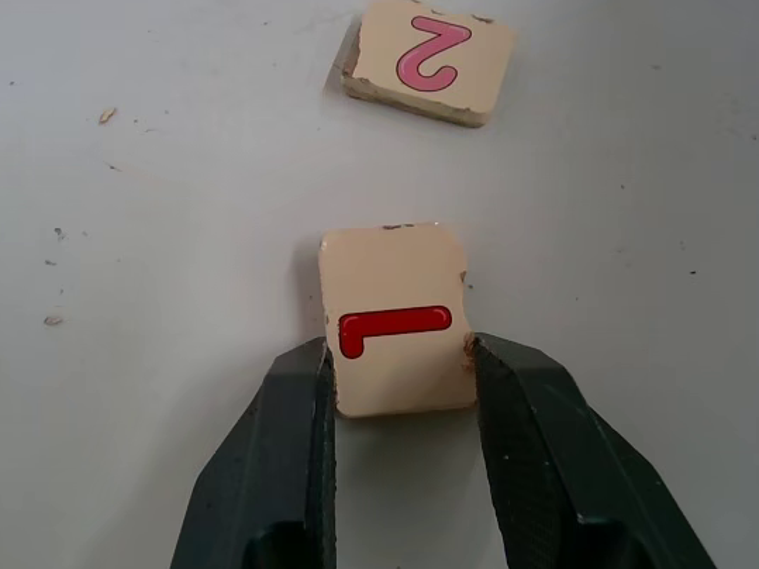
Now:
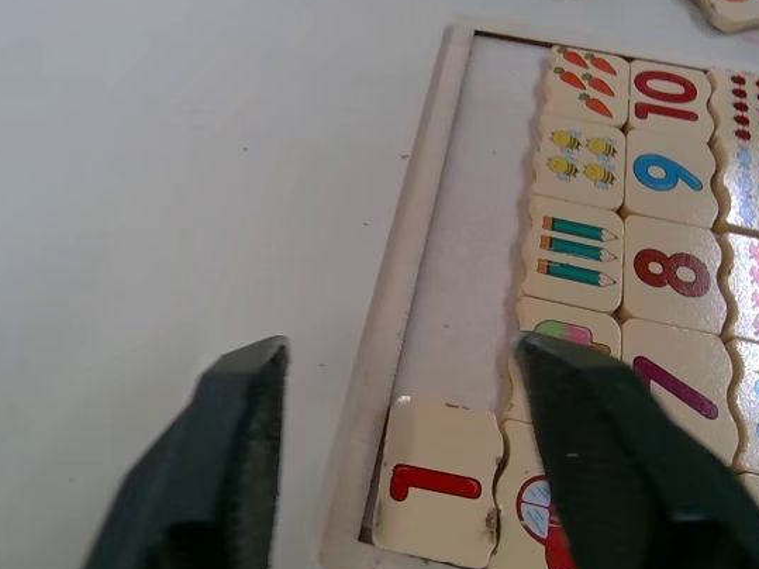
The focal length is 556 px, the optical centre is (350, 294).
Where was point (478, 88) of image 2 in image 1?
out of view
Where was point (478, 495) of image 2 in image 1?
moved
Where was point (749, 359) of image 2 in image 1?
out of view
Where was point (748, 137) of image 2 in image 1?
out of view
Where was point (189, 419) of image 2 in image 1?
on the gripper
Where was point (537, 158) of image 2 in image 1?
out of view
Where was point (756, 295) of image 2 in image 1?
out of view
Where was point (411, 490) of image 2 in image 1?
moved
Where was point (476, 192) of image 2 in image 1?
out of view
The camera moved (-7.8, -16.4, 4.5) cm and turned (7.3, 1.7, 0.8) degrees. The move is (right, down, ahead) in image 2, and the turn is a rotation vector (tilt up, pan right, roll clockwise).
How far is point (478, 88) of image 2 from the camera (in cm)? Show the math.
Match in image 1: out of view, so can't triangulate
Estimated depth ≈ 19.5 cm
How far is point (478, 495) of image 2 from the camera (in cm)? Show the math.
Match in image 1: it moved, so can't triangulate
Estimated depth ≈ 12.6 cm
